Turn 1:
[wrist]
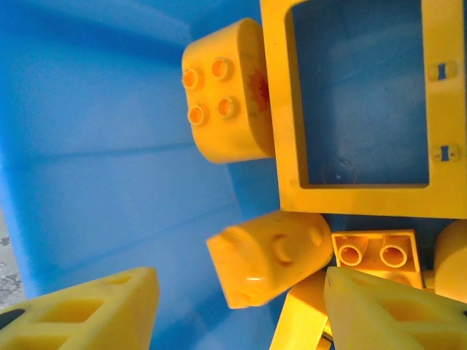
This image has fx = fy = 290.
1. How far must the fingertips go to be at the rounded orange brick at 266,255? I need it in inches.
0.8
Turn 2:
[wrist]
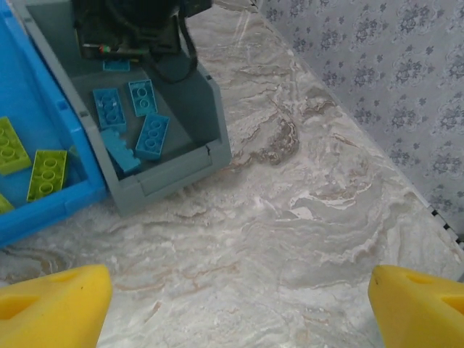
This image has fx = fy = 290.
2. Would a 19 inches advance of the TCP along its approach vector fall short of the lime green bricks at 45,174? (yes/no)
No
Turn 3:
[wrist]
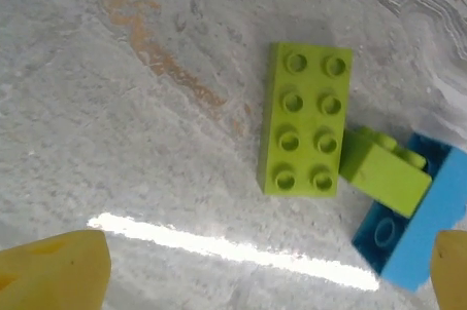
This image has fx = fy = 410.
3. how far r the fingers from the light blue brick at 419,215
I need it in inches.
3.9
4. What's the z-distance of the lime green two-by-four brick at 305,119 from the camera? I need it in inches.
6.5
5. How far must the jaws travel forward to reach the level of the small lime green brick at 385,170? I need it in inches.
2.6
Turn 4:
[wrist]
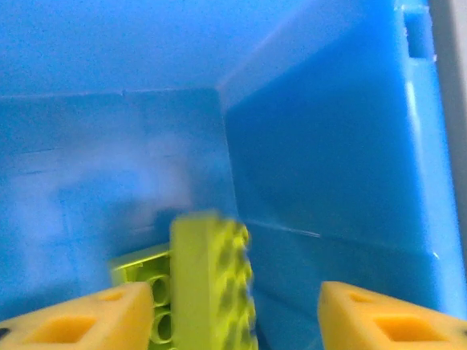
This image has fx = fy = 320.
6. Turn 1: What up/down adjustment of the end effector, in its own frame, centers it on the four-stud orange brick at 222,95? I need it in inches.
2.0 up
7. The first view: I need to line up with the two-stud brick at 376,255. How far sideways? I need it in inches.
2.2 to the right
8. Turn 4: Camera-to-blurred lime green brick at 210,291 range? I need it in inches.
4.6
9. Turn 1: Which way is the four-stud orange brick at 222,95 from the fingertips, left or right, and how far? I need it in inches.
0.3 to the left
